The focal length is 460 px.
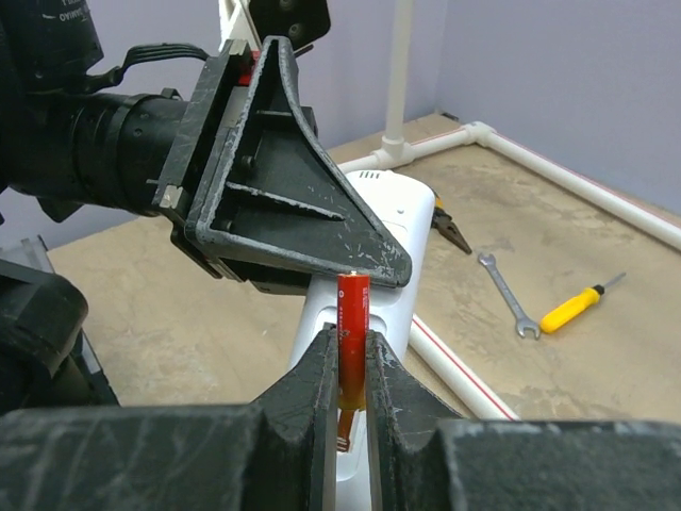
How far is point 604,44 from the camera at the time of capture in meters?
0.638

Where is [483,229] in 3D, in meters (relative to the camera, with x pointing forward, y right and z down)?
(0.601, 0.188, -0.034)

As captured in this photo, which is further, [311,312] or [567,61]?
[567,61]

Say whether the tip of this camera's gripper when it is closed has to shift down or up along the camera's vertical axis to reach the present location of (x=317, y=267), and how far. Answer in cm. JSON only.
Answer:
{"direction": "up", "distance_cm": 2.3}

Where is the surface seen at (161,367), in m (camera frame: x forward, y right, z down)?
(0.438, -0.168, 0.105)

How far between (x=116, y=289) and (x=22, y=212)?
6.73 inches

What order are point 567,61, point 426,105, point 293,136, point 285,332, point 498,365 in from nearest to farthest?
point 293,136
point 498,365
point 285,332
point 567,61
point 426,105

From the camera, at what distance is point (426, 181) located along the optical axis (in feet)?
2.292

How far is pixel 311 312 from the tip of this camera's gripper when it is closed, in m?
0.041

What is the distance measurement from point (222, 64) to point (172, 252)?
0.410m

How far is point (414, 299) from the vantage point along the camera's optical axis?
0.189 metres

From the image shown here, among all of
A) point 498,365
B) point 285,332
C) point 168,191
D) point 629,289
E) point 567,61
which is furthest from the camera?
point 567,61

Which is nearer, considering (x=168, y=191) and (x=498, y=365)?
(x=168, y=191)

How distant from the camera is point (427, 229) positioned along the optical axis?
20.2 cm

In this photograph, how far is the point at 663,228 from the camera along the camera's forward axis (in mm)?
566

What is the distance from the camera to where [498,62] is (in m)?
0.792

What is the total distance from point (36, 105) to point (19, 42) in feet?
0.087

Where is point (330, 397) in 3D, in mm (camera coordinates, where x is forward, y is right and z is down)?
(88, -2, 27)

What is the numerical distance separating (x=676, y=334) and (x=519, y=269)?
0.555 ft

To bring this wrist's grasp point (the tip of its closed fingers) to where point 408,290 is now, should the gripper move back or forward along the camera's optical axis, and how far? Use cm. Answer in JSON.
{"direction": "forward", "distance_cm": 3.7}

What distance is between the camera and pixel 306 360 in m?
0.112

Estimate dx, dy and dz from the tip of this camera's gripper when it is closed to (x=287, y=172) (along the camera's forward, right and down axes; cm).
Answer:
(4.8, -2.6, -6.3)

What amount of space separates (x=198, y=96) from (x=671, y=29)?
0.647 metres

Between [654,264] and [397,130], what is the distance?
1.265 ft

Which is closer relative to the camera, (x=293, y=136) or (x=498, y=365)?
(x=293, y=136)

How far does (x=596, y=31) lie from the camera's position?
2.101ft

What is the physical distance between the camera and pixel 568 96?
2.337 feet
